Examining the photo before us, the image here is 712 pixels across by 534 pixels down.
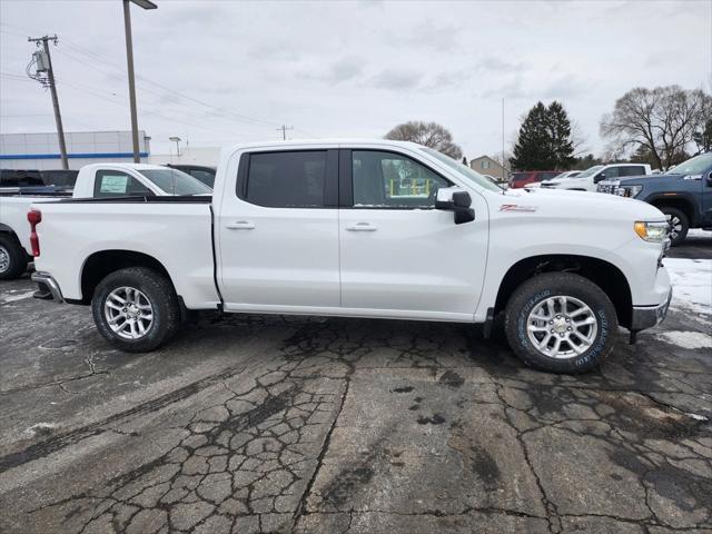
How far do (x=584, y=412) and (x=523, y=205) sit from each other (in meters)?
1.58

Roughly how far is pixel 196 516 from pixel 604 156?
74832mm

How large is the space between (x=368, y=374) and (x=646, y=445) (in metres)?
1.99

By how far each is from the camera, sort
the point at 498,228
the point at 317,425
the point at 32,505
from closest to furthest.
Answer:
1. the point at 32,505
2. the point at 317,425
3. the point at 498,228

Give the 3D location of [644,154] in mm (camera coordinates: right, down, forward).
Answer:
(34818, -13618, 59031)

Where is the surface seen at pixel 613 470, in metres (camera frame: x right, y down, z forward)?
(1.43, 1.13, 2.71)

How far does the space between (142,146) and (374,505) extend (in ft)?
153

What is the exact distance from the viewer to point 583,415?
10.9ft

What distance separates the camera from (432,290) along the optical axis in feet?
13.2

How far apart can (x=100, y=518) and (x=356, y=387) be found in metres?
1.91

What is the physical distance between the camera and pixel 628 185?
32.4 feet

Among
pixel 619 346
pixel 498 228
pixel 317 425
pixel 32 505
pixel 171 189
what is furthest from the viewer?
pixel 171 189

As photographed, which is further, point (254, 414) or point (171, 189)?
point (171, 189)

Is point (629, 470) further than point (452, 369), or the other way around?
point (452, 369)

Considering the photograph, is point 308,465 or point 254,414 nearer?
point 308,465

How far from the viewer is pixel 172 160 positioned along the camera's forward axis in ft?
152

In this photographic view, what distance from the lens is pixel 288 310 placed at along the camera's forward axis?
4.38 meters

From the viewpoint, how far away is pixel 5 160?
147 feet

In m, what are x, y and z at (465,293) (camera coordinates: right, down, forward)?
(0.90, 0.21, 4.00)

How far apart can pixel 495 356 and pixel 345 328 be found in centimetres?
161

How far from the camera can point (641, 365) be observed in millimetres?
4156

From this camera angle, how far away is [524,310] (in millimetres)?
3934

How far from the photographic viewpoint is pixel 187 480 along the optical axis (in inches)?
106
